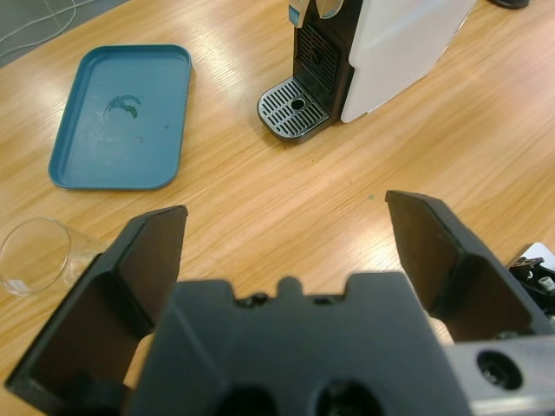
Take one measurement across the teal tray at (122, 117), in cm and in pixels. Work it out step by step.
True span ≈ 17.4 cm
Opposite edges: (64, 110), (184, 124)
Span in the image = √((184 − 64)² + (124 − 110)²) = 121 px
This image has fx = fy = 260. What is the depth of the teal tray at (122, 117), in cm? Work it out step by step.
Distance from the camera = focal length × true span ÷ span in the image = 260 × 17.4 ÷ 121 = 37.4 cm
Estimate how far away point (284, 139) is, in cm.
34.0
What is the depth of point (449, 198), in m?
0.339
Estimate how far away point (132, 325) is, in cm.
8.1
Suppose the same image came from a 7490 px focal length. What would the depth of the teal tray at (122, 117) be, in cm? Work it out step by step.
Distance from the camera = focal length × true span ÷ span in the image = 7490 × 17.4 ÷ 121 = 1077.1 cm
